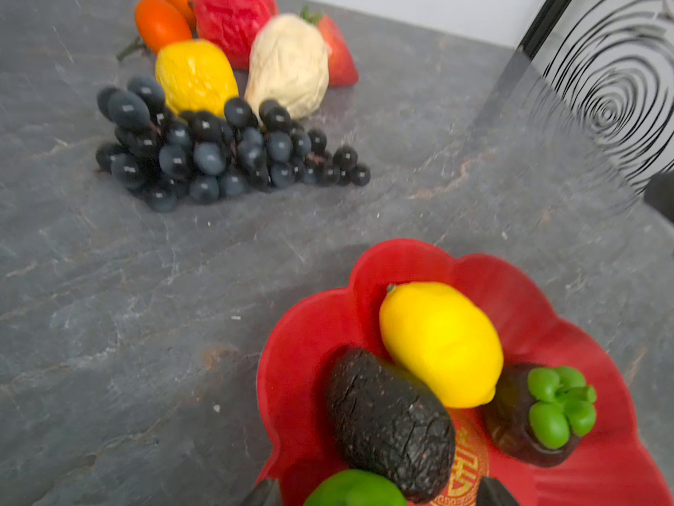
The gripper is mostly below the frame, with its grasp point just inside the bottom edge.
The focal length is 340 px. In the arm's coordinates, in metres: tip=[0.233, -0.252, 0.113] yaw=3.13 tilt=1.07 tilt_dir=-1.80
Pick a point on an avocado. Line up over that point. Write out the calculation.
Avocado: pixel (389, 416)
Spot straight below the gripper: (339, 498)
Error right in the image ≈ 0.026 m
Error up in the image ≈ 0.033 m
Image right, in the arm's axes = (cos(yaw), sin(yaw)) = (cos(3.13), sin(3.13)) = (-1.000, 0.012)
Image up, in the arm's axes = (-sin(yaw), cos(yaw)) = (-0.012, -1.000)
Move = error right · image right + error up · image up = 0.026 · (-1.000, 0.012) + 0.033 · (-0.012, -1.000) = (-0.026, -0.033) m
Goal = tip + move = (0.233, -0.252) + (-0.026, -0.033) = (0.207, -0.285) m
Length of the move = √((-0.026)² + (-0.033)²) = 0.042 m
Lined up to begin with (within 0.02 m)? 0.042 ≥ 0.02, so no
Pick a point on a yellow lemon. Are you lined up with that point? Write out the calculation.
Yellow lemon: pixel (439, 334)
Spot straight below the gripper: (339, 498)
Error right in the image ≈ 0.054 m
Error up in the image ≈ 0.076 m
Image right, in the arm's axes = (cos(yaw), sin(yaw)) = (cos(3.13), sin(3.13)) = (-1.000, 0.012)
Image up, in the arm's axes = (-sin(yaw), cos(yaw)) = (-0.012, -1.000)
Move = error right · image right + error up · image up = 0.054 · (-1.000, 0.012) + 0.076 · (-0.012, -1.000) = (-0.055, -0.075) m
Goal = tip + move = (0.233, -0.252) + (-0.055, -0.075) = (0.178, -0.327) m
Length of the move = √((-0.055)² + (-0.075)²) = 0.093 m
Lined up (within 0.02 m)? 0.093 ≥ 0.02, so no
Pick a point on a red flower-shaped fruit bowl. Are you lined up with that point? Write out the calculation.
Red flower-shaped fruit bowl: pixel (599, 501)
Spot straight below the gripper: (339, 498)
Error right in the image ≈ 0.183 m
Error up in the image ≈ 0.003 m
Image right, in the arm's axes = (cos(yaw), sin(yaw)) = (cos(3.13), sin(3.13)) = (-1.000, 0.012)
Image up, in the arm's axes = (-sin(yaw), cos(yaw)) = (-0.012, -1.000)
Move = error right · image right + error up · image up = 0.183 · (-1.000, 0.012) + 0.003 · (-0.012, -1.000) = (-0.183, -0.001) m
Goal = tip + move = (0.233, -0.252) + (-0.183, -0.001) = (0.050, -0.253) m
Length of the move = √((-0.183)² + (-0.001)²) = 0.183 m
Lined up (within 0.02 m)? 0.183 ≥ 0.02, so no
